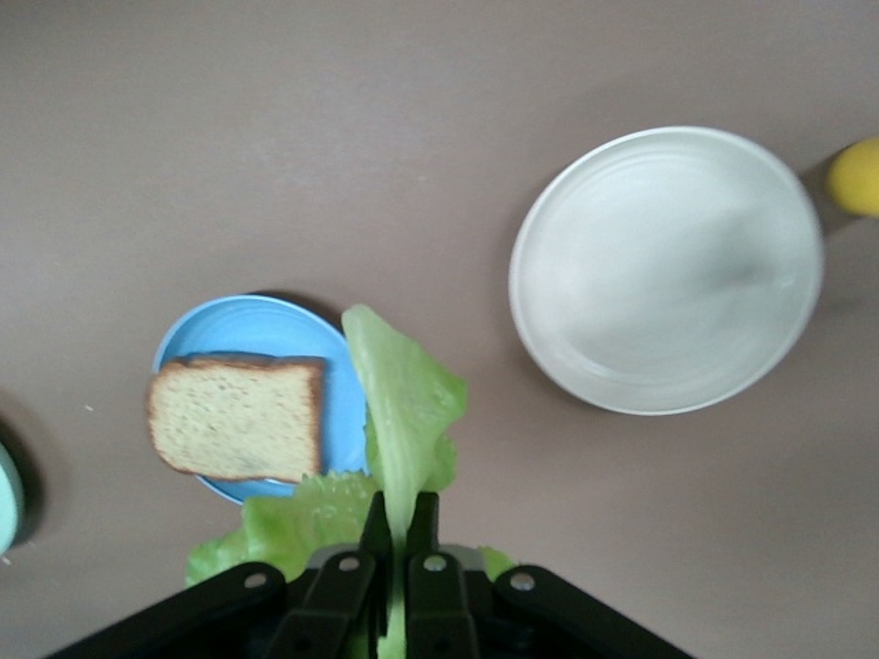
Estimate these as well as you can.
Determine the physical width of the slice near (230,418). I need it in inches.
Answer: 5.5 in.
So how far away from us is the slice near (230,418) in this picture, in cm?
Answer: 42.8 cm.
